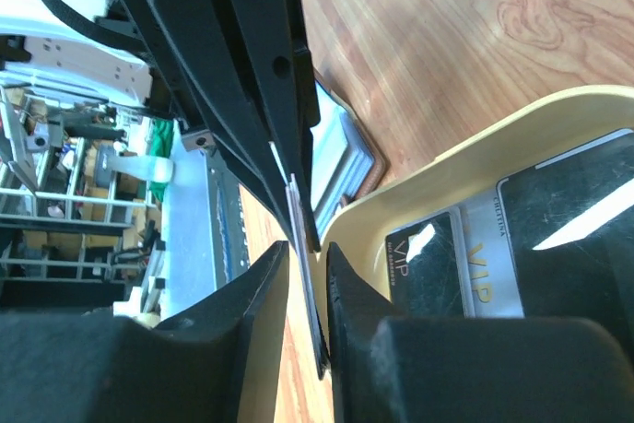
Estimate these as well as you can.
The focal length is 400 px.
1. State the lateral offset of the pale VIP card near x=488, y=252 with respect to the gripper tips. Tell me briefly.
0.081 metres right to line up with the pale VIP card near x=488, y=252.
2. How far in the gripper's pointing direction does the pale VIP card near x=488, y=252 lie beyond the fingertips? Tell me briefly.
Estimated 0.015 metres.
